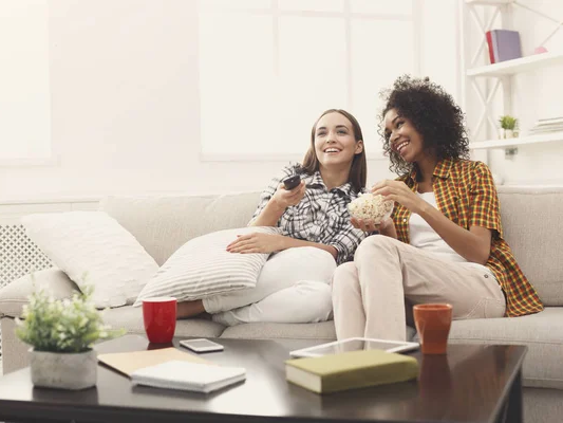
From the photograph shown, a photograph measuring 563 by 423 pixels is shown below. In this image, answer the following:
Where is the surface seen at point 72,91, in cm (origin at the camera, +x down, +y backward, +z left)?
(-58, -360, 101)

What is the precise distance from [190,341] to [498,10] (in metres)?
3.02

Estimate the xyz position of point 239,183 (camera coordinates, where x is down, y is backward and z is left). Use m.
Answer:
(-0.14, -3.81, 0.22)

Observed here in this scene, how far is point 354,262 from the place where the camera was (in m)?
2.07

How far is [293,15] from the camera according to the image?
13.4 feet

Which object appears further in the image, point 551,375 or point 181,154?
point 181,154

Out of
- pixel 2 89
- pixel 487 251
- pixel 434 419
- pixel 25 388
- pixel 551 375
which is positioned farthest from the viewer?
pixel 2 89

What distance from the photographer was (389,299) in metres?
1.88

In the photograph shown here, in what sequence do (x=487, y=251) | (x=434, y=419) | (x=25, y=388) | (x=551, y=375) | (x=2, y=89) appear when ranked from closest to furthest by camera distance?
(x=434, y=419) → (x=25, y=388) → (x=551, y=375) → (x=487, y=251) → (x=2, y=89)

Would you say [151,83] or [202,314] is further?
[151,83]

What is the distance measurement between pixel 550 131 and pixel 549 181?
37 cm

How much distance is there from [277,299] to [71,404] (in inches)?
43.6

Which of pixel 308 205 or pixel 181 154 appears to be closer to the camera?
pixel 308 205

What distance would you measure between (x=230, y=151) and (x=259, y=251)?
1.64m

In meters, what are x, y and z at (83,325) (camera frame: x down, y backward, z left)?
(0.19, -1.27, 0.34)

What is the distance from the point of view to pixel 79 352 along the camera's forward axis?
4.23ft

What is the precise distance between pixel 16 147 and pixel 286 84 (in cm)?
146

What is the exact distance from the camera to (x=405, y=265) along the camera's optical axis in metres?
2.10

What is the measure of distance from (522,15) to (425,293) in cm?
241

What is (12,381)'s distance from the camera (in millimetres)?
1401

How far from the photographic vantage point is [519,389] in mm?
1601

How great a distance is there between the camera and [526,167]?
3882 mm

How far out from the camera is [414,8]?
166 inches
